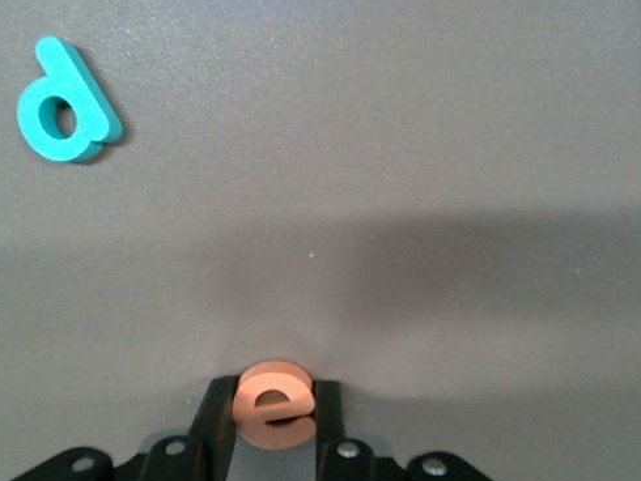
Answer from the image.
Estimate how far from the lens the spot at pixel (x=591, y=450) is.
From the look of it, the spot at pixel (x=591, y=450) is 0.155 metres from the camera.

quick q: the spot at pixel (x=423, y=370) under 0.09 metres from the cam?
Nope.

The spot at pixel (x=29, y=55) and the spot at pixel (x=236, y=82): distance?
The spot at pixel (x=29, y=55) and the spot at pixel (x=236, y=82) sit about 0.062 metres from each other.

